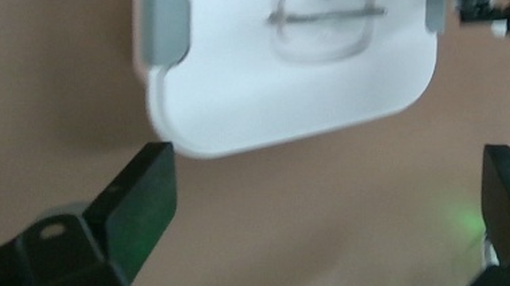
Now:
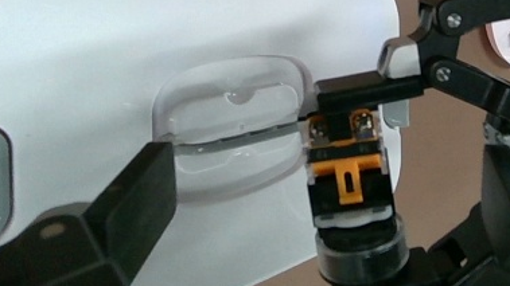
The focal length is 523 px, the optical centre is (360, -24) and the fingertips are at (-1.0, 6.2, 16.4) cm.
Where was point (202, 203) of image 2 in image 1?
[298, 63]
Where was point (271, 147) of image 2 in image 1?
[345, 31]
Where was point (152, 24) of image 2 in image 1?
out of view
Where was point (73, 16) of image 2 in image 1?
out of view
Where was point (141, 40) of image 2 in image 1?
out of view
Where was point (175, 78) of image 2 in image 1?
out of view
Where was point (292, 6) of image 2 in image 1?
out of view
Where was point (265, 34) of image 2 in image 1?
out of view
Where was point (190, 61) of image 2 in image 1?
out of view
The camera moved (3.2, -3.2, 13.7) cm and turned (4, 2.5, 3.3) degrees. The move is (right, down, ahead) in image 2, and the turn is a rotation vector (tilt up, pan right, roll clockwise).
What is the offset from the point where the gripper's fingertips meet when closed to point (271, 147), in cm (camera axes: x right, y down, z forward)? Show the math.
Match in image 1: (345, 31)
Lens distortion: small
With the camera's turn undone = (345, 31) rotated by (-4, -2.5, -3.3) degrees = (326, 70)
Shift in y = 70 - 147 = -77 px
Pixels from centre = 70 - (-24) = 94 px
Depth = (focal length × move down - pixels from centre × move ahead) / shift = (523 × (-3.2) - 94 × 13.7) / (-77) = (-1673.6 - 1287.8) / (-77) = -2961.4 / (-77) = 38.5 cm
Right of the camera = (x - centre x) × depth / focal length = (271 - 360) × 38.5 / 523 = -6.6 cm
Down from the camera = (y - centre y) × depth / focal length = (147 - (-24)) × 38.5 / 523 = 12.6 cm
From the fingertips = (right, down, depth) - fingertips = (-6.6, 12.6, 38.5) - (-1.0, 6.2, 16.4) = (-5.6, 6.4, 22.1) cm
Between the fingers? no
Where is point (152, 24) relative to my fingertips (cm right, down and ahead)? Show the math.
Match in image 1: out of view, so can't triangulate
Depth by eye ≈ 32.3 cm
Right of the camera = (x - centre x) × depth / focal length = (152 - 360) × 32.3 / 523 = -12.8 cm
Down from the camera = (y - centre y) × depth / focal length = (24 - (-24)) × 32.3 / 523 = 3.0 cm
From the fingertips = (right, down, depth) - fingertips = (-12.8, 3.0, 32.3) - (-1.0, 6.2, 16.4) = (-11.8, -3.2, 15.9) cm
Between the fingers? no
